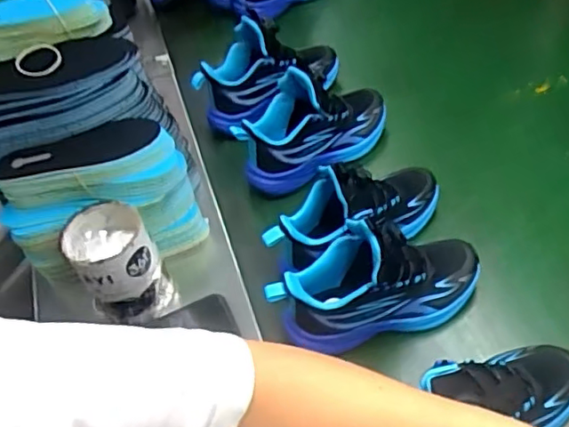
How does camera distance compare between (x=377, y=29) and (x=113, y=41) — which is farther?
(x=377, y=29)

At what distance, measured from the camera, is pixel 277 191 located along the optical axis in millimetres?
792

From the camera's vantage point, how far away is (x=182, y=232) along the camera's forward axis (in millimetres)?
724

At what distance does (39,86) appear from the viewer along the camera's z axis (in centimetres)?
68.0

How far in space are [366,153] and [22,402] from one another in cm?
64.7

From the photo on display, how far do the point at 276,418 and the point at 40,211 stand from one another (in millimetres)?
471

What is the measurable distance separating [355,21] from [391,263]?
0.76 meters

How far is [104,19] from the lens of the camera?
2.453ft

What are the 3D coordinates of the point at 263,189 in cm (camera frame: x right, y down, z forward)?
(-2.5, -3.0, 78.9)

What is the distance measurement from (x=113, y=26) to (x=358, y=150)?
342mm

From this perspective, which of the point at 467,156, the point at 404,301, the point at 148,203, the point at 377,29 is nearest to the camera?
the point at 404,301

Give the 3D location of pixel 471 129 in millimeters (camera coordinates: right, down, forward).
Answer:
(285, -127, 861)

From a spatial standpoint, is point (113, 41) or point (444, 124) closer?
point (113, 41)

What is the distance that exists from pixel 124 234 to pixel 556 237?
1.663ft

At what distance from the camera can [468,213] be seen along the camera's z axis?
732 mm

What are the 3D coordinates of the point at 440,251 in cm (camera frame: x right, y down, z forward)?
(17.6, 4.3, 63.6)

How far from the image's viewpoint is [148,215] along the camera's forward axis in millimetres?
692

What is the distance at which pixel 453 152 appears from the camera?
842 millimetres

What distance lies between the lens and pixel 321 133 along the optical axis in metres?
0.78

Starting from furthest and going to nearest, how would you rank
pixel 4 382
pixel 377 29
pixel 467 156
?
pixel 377 29 → pixel 467 156 → pixel 4 382

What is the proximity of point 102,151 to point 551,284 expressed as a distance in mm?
527

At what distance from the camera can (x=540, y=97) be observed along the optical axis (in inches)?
33.78

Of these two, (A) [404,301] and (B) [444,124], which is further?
(B) [444,124]
